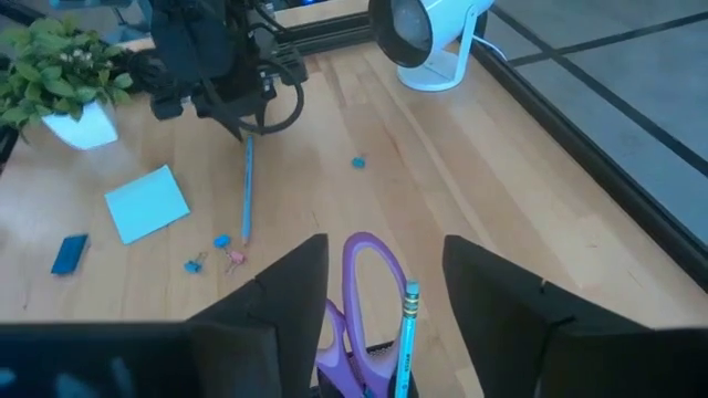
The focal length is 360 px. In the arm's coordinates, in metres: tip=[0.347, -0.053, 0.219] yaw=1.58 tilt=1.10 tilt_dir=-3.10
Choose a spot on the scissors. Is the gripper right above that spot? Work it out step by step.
Scissors: pixel (362, 381)
Going straight down, the gripper lands at: (389, 378)
Error right in the image ≈ -0.016 m
Error up in the image ≈ 0.002 m
Image right, in the arm's axes = (cos(yaw), sin(yaw)) = (cos(1.58), sin(1.58)) = (-0.009, 1.000)
Image up, in the arm's axes = (-sin(yaw), cos(yaw)) = (-1.000, -0.009)
Move = error right * image right + error up * image up = -0.016 * (-0.009, 1.000) + 0.002 * (-1.000, -0.009) = (-0.002, -0.016) m
Goal = tip + move = (0.347, -0.053) + (-0.002, -0.016) = (0.345, -0.069) m
Distance to move = sqrt((-0.002)^2 + (-0.016)^2) = 0.016 m
Lined up (within 0.02 m)? 0.016 < 0.02, so yes
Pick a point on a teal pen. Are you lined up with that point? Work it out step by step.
Teal pen: pixel (412, 297)
Going straight down, the gripper lands at: (389, 378)
Error right in the image ≈ 0.014 m
Error up in the image ≈ 0.032 m
Image right, in the arm's axes = (cos(yaw), sin(yaw)) = (cos(1.58), sin(1.58)) = (-0.009, 1.000)
Image up, in the arm's axes = (-sin(yaw), cos(yaw)) = (-1.000, -0.009)
Move = error right * image right + error up * image up = 0.014 * (-0.009, 1.000) + 0.032 * (-1.000, -0.009) = (-0.032, 0.014) m
Goal = tip + move = (0.347, -0.053) + (-0.032, 0.014) = (0.315, -0.039) m
Distance to move = sqrt((-0.032)^2 + 0.014^2) = 0.035 m
Lined up (within 0.02 m)? 0.035 >= 0.02, so no
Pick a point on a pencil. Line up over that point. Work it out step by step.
Pencil: pixel (249, 153)
Going straight down, the gripper lands at: (389, 378)
Error right in the image ≈ -0.164 m
Error up in the image ≈ 0.304 m
Image right, in the arm's axes = (cos(yaw), sin(yaw)) = (cos(1.58), sin(1.58)) = (-0.009, 1.000)
Image up, in the arm's axes = (-sin(yaw), cos(yaw)) = (-1.000, -0.009)
Move = error right * image right + error up * image up = -0.164 * (-0.009, 1.000) + 0.304 * (-1.000, -0.009) = (-0.303, -0.167) m
Goal = tip + move = (0.347, -0.053) + (-0.303, -0.167) = (0.044, -0.220) m
Distance to move = sqrt((-0.303)^2 + (-0.167)^2) = 0.346 m
Lined up already (within 0.02 m)? 0.346 >= 0.02, so no
